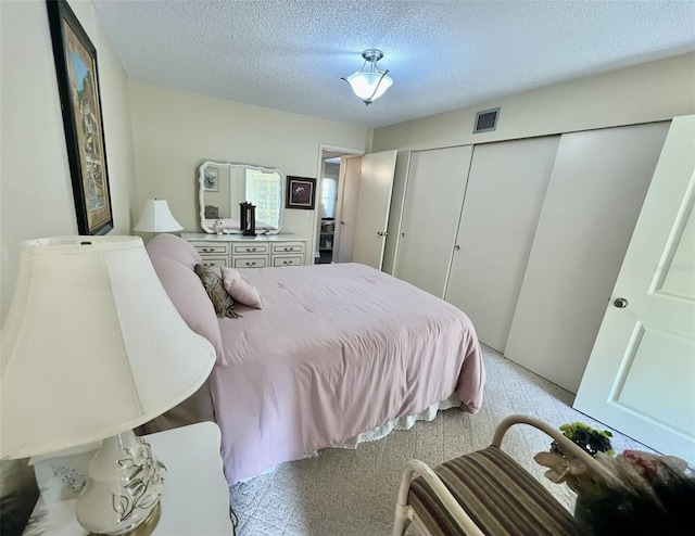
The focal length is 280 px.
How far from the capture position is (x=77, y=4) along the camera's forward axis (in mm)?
1348

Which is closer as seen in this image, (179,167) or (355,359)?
(355,359)

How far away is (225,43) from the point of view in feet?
6.70

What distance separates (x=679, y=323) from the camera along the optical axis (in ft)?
5.44

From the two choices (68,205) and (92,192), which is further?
(92,192)

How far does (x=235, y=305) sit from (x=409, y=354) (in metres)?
1.09

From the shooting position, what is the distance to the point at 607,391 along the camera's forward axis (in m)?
1.95

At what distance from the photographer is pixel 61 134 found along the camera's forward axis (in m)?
1.05

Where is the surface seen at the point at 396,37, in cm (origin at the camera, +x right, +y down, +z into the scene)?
(31, -146, 177)

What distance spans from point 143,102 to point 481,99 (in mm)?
3539

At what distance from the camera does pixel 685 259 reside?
163 cm

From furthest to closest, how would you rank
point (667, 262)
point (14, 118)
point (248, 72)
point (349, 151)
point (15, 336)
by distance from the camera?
point (349, 151), point (248, 72), point (667, 262), point (14, 118), point (15, 336)

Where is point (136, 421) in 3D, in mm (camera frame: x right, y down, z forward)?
(-337, 245, 446)

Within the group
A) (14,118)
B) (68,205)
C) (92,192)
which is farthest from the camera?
(92,192)

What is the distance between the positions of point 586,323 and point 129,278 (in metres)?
2.89

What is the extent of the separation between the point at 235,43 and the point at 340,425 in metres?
2.65

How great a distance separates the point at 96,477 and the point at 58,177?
40.4 inches

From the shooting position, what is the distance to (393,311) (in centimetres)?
181

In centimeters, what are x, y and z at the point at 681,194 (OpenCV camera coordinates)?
(194, -43, 162)

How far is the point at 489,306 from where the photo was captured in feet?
9.62

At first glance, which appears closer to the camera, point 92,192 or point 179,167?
point 92,192

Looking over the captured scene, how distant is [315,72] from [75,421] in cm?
276

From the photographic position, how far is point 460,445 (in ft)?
5.68
